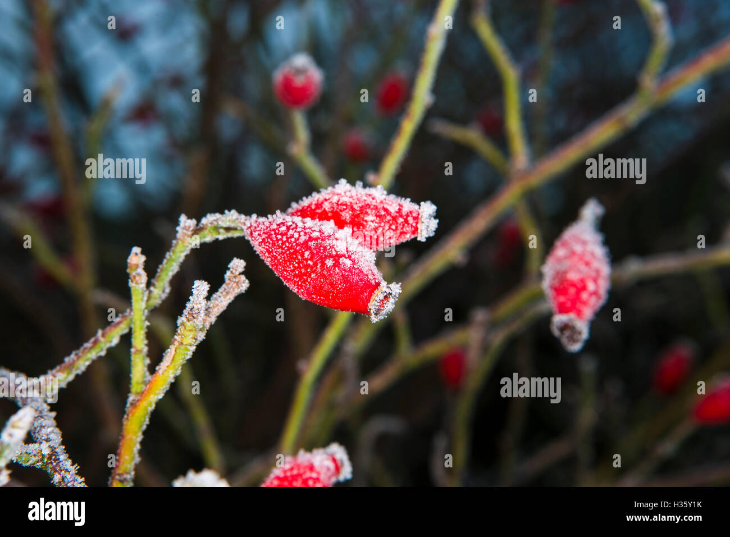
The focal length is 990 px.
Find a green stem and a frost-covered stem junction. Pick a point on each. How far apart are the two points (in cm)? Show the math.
Green stem: at (137, 322), depth ~ 13.7 cm
Frost-covered stem junction: at (173, 364), depth ~ 13.3 cm
Gap in the image plane ~ 0.8 cm
Depth gap = 13.7 - 13.3 = 0.4 cm
Straight-line distance = sqrt(gap in the image plane**2 + depth gap**2) = sqrt(0.8**2 + 0.4**2) = 0.9 cm
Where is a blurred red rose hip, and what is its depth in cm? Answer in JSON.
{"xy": [577, 277], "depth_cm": 16.6}
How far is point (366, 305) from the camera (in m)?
0.132
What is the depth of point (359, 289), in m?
0.132
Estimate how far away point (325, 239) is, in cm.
13.4
